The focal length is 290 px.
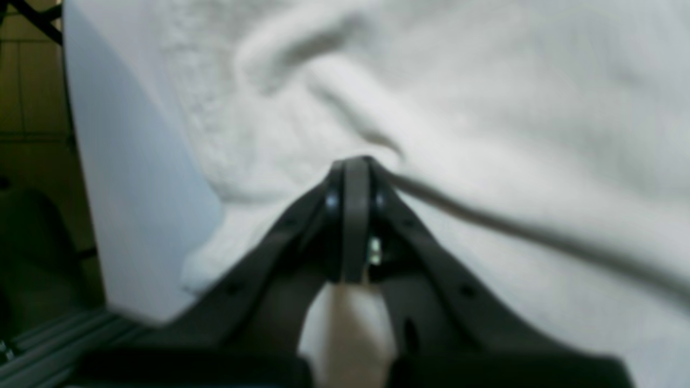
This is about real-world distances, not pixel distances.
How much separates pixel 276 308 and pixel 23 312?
0.950 meters

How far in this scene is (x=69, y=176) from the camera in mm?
1209

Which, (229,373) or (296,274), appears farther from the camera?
(296,274)

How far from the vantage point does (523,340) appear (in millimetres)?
53

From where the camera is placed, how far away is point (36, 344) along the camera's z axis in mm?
358

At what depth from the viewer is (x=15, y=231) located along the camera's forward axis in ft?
2.204

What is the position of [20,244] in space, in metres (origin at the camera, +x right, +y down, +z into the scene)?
(-0.778, 0.113, 0.673)

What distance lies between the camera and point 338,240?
0.098 metres

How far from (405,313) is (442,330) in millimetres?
21

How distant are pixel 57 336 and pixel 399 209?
519 millimetres

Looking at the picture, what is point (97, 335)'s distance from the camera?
0.412 meters

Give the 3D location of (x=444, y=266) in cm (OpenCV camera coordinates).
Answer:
(2.3, 1.7, 7.1)

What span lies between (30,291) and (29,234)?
137mm

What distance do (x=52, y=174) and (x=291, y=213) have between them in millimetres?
1660

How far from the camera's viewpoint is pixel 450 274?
0.068m

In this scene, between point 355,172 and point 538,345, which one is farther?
point 355,172

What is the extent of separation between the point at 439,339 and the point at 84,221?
1627 mm

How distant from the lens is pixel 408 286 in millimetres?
80

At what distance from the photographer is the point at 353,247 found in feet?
0.316

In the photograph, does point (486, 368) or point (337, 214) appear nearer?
point (486, 368)

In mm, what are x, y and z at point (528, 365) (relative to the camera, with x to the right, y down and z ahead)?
(25, 23, 40)
